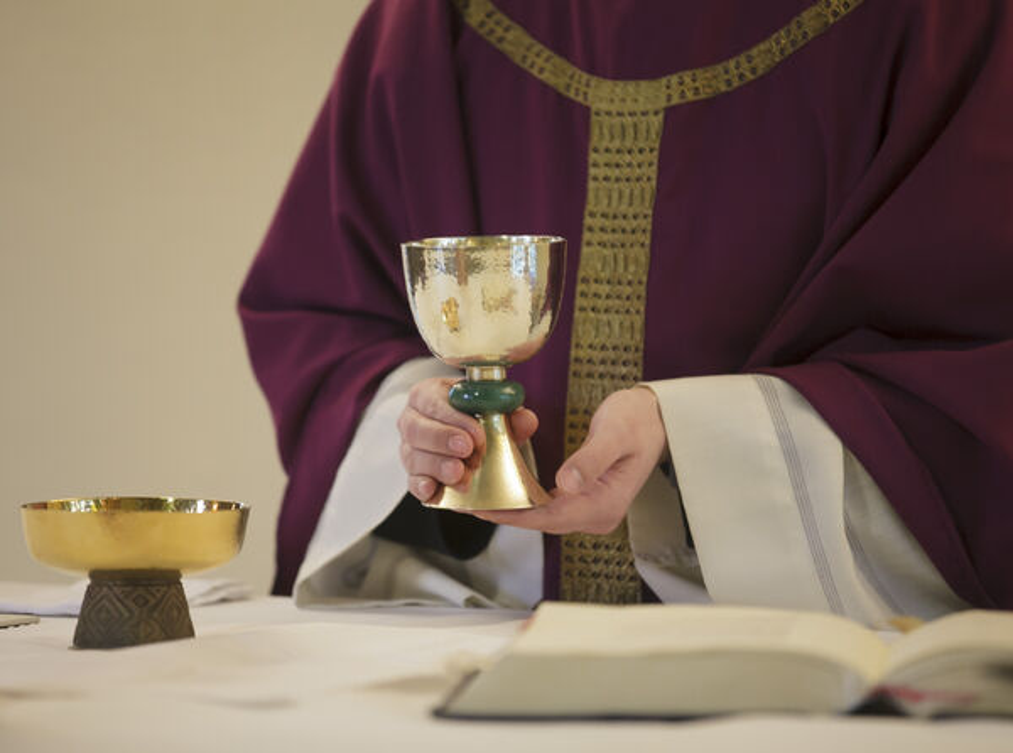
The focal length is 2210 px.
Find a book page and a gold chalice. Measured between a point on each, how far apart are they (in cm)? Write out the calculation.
Book page: at (699, 633), depth: about 117.8 cm
Gold chalice: at (487, 340), depth: about 148.8 cm
Gap in the image plane: about 19.9 cm
Depth gap = 148.8 - 117.8 = 31.0 cm
Distance = sqrt(gap in the image plane^2 + depth gap^2) = sqrt(19.9^2 + 31.0^2) = 36.8 cm
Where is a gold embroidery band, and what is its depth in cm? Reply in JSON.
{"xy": [608, 323], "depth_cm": 179.1}
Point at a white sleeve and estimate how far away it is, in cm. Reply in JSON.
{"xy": [779, 507], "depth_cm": 158.2}
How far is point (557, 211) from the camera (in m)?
1.832
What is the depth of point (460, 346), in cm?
149.7
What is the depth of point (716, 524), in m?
1.584
